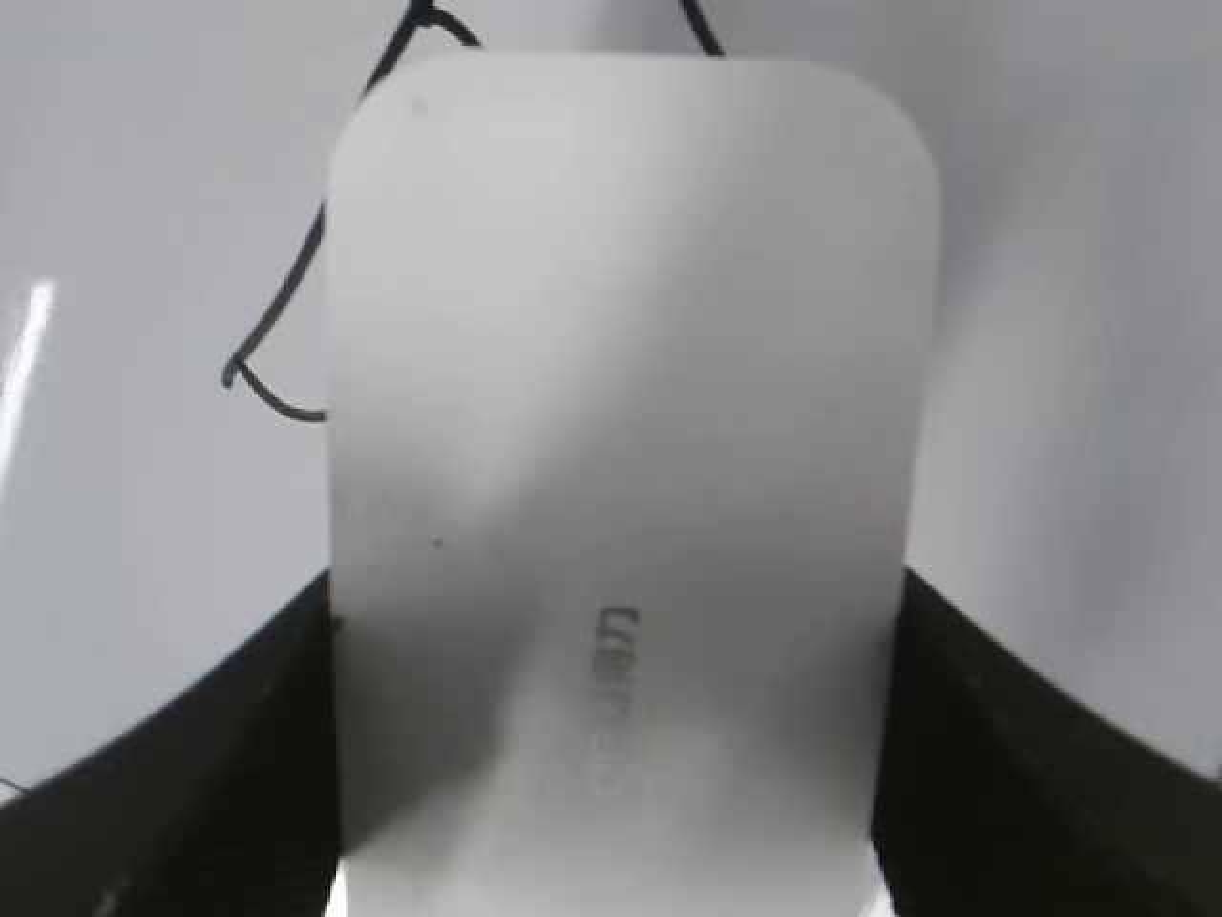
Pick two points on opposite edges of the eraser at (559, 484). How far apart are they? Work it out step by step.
Actual size: about 6.1 cm
Endpoints: (331, 484), (909, 484)
Size in pixels = 909 - 331 = 578 px
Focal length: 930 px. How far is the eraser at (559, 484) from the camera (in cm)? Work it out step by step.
Depth = focal length * actual size / size in pixels = 930 * 6.1 / 578 = 9.8 cm
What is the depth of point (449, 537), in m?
0.100
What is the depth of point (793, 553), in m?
0.101
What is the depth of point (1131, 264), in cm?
19.2
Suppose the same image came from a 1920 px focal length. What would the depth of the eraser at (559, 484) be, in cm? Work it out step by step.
Depth = focal length * actual size / size in pixels = 1920 * 6.1 / 578 = 20.3 cm
